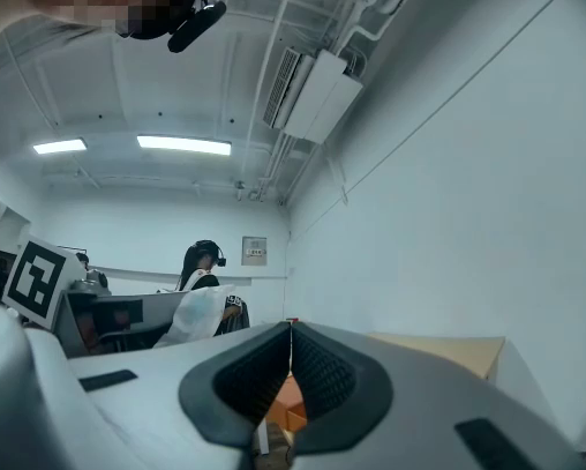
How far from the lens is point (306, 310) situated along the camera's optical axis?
2564 millimetres

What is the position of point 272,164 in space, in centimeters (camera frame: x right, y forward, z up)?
(-32.8, 272.1, 115.4)

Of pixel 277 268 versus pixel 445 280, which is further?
pixel 277 268

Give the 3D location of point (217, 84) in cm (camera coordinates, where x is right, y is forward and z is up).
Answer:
(-94.8, 169.0, 190.2)

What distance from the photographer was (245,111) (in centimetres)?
210.2

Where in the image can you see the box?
(285, 411)

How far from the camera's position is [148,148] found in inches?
88.20

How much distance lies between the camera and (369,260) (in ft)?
4.921

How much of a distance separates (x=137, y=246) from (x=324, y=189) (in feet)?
10.913

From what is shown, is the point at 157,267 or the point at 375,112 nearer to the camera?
the point at 375,112

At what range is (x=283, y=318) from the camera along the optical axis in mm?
3052

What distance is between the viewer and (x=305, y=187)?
2965mm

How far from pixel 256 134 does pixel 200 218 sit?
1828 millimetres

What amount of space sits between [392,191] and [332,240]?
3.133 feet

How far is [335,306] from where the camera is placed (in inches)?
74.85

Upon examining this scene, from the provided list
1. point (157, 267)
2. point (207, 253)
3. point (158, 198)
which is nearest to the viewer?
point (207, 253)

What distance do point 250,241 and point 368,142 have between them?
2.536m

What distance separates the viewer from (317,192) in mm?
2542
